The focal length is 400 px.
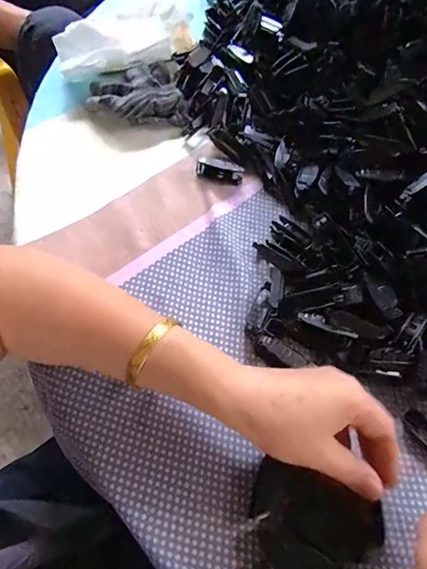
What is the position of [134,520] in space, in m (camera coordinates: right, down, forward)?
(-0.053, 0.159, 0.266)

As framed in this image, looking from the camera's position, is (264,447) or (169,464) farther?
(169,464)

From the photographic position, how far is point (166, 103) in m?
0.44

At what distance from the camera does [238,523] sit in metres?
0.27

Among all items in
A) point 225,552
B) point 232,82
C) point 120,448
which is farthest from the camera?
point 232,82

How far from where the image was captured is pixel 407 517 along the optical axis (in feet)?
0.90

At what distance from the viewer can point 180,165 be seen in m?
0.42

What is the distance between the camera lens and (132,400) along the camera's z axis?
11.91 inches

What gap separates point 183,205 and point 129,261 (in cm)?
8.2

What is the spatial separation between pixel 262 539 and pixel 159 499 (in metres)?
0.07

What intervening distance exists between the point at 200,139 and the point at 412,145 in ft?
0.70

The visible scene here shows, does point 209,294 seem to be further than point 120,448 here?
Yes

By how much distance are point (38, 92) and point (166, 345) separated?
397mm

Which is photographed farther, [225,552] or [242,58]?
[242,58]

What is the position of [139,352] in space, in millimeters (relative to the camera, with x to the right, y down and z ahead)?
(-47, 44, 254)

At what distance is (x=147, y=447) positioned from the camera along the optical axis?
287 millimetres

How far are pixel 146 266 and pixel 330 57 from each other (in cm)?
31.1

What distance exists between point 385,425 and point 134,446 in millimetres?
172

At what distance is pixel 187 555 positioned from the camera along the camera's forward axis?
10.14 inches

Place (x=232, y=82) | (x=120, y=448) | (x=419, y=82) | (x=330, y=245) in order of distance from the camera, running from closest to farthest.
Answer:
(x=120, y=448), (x=330, y=245), (x=419, y=82), (x=232, y=82)

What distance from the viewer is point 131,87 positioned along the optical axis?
1.470 ft

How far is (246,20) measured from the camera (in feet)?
1.60

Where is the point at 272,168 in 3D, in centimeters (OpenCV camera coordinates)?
(6.2, -12.3, 41.8)
